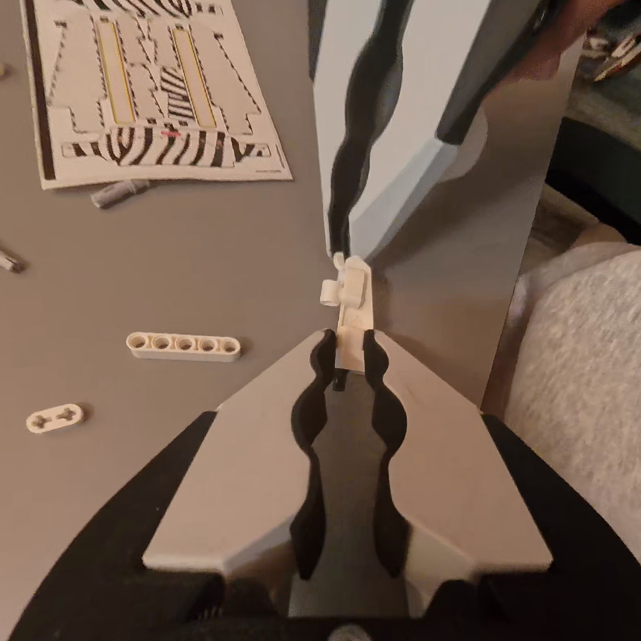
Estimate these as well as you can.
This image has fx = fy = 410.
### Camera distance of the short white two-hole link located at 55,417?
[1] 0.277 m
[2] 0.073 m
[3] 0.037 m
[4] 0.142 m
4

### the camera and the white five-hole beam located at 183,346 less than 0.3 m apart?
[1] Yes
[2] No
1

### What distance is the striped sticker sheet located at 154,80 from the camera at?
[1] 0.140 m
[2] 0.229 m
2

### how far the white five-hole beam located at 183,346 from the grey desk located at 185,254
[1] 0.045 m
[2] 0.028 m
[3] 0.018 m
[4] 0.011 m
1

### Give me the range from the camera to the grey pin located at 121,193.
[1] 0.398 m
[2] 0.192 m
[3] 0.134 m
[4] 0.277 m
2

